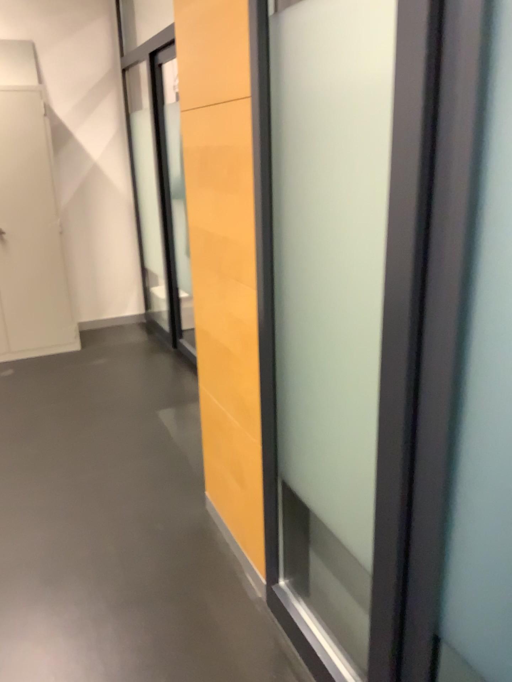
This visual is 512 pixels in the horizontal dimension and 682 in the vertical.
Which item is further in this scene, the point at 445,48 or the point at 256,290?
the point at 256,290

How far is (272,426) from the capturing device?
65.5 inches

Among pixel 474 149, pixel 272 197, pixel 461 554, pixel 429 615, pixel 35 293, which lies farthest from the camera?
pixel 35 293

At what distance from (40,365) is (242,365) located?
2762 millimetres

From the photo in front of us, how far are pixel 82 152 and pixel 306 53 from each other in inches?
147

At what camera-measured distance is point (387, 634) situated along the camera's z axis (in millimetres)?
1291

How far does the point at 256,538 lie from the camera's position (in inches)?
77.4

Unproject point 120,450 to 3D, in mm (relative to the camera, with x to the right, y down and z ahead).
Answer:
(-687, 595, 2912)

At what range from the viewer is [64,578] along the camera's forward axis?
2045mm

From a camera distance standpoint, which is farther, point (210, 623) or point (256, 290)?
point (210, 623)

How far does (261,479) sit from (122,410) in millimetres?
1832

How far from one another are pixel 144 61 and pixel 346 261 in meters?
4.08

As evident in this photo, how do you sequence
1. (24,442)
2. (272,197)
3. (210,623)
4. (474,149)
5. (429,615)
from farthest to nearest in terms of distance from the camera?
(24,442)
(210,623)
(272,197)
(429,615)
(474,149)

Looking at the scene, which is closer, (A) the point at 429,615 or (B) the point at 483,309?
(B) the point at 483,309

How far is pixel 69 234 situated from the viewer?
4.69 m

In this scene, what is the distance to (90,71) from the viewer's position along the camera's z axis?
14.5ft

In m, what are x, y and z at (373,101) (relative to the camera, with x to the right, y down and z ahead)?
(0.21, -0.42, 1.03)

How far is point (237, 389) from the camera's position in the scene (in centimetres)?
188

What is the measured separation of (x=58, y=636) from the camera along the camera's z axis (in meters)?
1.81

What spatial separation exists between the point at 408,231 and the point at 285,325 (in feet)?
1.96

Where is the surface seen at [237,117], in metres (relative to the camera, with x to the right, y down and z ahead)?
(-0.05, -0.59, 1.55)

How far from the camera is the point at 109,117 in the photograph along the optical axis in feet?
15.0

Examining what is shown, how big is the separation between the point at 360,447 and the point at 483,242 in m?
0.55
